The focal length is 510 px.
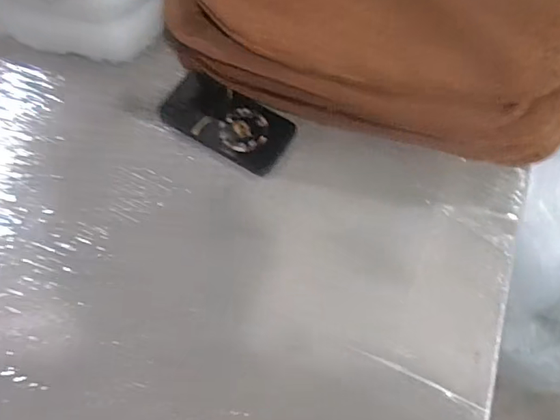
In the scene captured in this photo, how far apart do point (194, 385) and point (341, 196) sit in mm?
262

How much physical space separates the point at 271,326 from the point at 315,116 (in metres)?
0.242

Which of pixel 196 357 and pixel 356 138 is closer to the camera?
pixel 196 357

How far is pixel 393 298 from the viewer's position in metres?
0.552

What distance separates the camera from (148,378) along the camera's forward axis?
51.7 cm

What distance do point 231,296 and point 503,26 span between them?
0.410 metres

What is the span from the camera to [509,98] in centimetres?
50.1

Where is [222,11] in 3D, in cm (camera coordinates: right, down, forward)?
(-6.3, -21.8, 55.6)

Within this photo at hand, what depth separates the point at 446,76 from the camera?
1.693 feet

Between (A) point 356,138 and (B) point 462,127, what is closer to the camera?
(B) point 462,127

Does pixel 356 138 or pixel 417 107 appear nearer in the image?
pixel 417 107

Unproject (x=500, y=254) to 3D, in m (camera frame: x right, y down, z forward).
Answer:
(0.249, 0.050, 0.572)

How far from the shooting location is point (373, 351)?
53.4 centimetres

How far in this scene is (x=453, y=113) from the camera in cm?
51.9

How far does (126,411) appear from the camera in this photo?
0.504m

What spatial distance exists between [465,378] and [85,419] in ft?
1.272

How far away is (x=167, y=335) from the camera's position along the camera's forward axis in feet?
1.744

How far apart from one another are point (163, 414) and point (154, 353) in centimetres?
6.1

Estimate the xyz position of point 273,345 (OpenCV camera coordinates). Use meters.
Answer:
(-0.007, 0.144, 0.539)

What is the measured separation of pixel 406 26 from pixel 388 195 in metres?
0.186

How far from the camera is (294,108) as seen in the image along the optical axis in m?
0.590
